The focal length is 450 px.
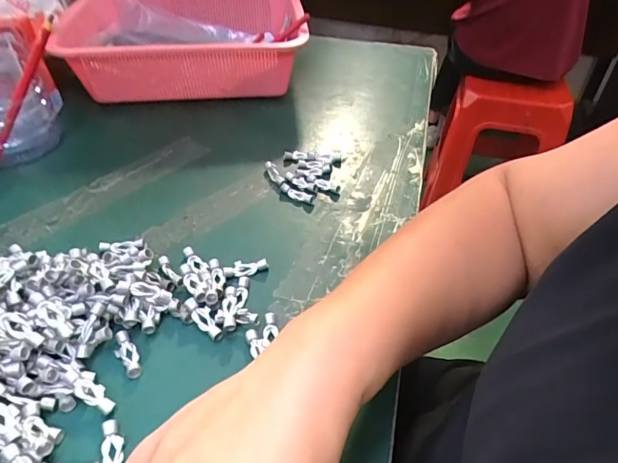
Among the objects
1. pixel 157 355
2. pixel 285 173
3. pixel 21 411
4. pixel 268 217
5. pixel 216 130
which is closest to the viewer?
pixel 21 411

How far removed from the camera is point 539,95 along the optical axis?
1.219 metres

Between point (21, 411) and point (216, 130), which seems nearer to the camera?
point (21, 411)

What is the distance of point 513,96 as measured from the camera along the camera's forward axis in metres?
1.219

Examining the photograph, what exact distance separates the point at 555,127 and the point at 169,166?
115.6cm

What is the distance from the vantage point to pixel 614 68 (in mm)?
2195

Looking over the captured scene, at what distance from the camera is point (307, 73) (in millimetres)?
593

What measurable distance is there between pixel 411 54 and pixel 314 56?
189 mm

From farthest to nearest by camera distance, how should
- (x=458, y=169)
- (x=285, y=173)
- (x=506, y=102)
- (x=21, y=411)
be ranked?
1. (x=458, y=169)
2. (x=506, y=102)
3. (x=285, y=173)
4. (x=21, y=411)

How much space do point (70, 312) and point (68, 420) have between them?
71 millimetres

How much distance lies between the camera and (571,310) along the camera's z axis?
7.53 inches

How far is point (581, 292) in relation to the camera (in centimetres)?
19.4

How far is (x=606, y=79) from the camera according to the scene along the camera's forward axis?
2.235 m

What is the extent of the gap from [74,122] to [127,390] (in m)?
0.367

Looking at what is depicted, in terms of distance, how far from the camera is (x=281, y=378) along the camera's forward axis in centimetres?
20.2

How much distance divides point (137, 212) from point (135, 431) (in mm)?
213

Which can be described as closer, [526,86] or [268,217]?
[268,217]

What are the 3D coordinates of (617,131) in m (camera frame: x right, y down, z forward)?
(0.180, -0.059, 0.256)

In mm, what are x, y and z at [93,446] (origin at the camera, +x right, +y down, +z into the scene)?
(-128, 128, 277)

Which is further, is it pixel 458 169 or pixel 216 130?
pixel 458 169

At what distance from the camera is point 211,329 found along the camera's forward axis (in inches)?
13.14

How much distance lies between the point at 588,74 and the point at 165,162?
2.501 m

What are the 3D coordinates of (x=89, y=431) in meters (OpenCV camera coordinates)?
(-0.134, 0.122, 0.284)
